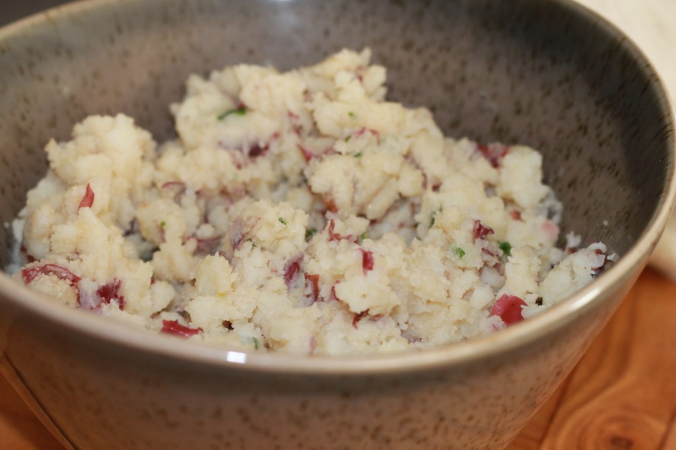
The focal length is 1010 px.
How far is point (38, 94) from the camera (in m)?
0.23
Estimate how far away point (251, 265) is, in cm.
20.4
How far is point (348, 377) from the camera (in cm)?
15.6
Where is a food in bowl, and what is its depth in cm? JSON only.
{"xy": [301, 220], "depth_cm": 21.2}
